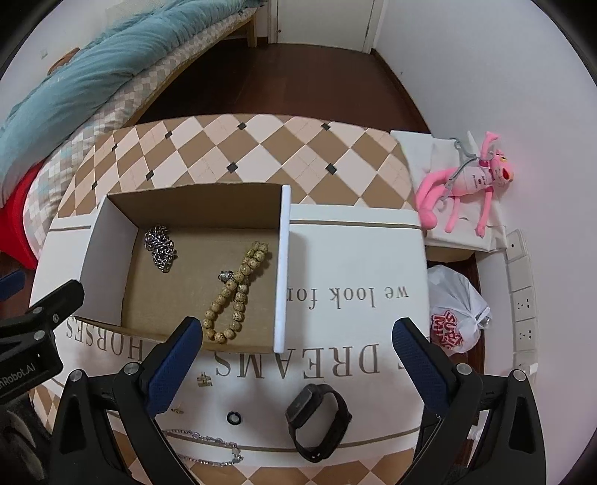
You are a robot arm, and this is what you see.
Is pixel (x=296, y=428) out past 60 mm from the camera? Yes or no? Answer: yes
I need to know which of pixel (x=191, y=153) and pixel (x=443, y=227) is farther from the camera. Answer: pixel (x=443, y=227)
Pixel (x=381, y=238) or pixel (x=471, y=337), farther from camera? Answer: pixel (x=471, y=337)
How much distance separates the camera from pixel (x=405, y=300) (mm)? Number only. Answer: 213
Less than 610 mm from the camera: is that where pixel (x=363, y=111) is? Yes or no? Answer: no
